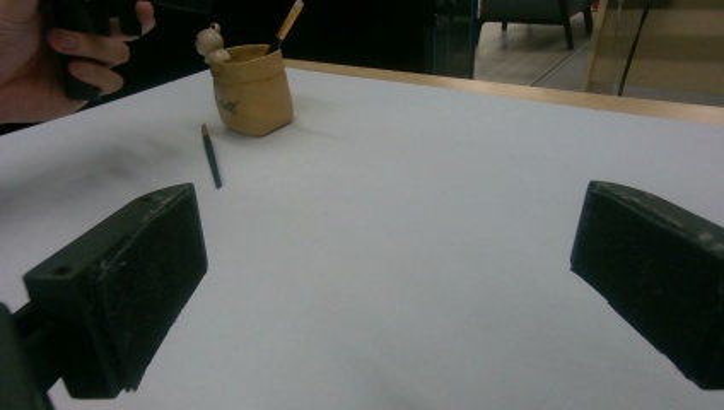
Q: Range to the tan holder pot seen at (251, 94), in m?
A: That's 0.365 m.
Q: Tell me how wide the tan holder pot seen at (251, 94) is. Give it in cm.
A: It's about 7.7 cm across.
